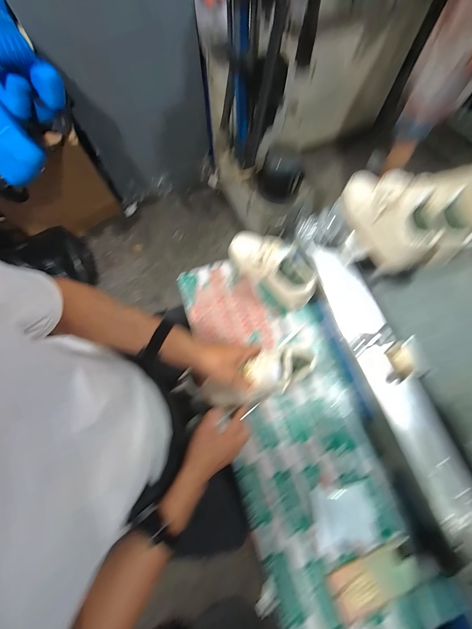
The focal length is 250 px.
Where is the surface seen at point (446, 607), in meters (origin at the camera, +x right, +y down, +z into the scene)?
(0.386, 0.536, 0.454)

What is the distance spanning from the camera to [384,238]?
558 millimetres

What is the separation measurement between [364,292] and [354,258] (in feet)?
0.279

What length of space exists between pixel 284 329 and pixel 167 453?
37.3 centimetres

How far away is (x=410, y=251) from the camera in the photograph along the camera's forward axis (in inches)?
20.59

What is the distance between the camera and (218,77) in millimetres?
1051

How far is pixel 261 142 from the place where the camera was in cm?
114.0

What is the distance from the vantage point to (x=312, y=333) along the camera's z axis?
620mm

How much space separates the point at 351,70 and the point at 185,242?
126.6 cm

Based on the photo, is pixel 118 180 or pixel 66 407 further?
pixel 118 180

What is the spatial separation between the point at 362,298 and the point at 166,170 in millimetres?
1432

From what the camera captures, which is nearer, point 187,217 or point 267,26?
point 267,26

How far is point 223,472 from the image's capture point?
0.605m

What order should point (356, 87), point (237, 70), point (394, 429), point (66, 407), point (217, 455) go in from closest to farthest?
point (66, 407) < point (217, 455) < point (394, 429) < point (237, 70) < point (356, 87)

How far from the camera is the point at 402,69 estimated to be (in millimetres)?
1494

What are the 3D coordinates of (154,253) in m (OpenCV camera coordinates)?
(-0.486, -0.368, 1.488)

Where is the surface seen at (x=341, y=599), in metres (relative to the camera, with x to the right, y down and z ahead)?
(0.194, 0.526, 0.458)

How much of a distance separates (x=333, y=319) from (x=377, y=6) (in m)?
1.488

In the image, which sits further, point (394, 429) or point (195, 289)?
point (195, 289)

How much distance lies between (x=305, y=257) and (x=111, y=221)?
141.3cm

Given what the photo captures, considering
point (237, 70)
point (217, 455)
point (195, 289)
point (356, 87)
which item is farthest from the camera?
point (356, 87)

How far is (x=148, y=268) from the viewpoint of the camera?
144.6 cm

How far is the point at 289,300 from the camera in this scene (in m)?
0.604
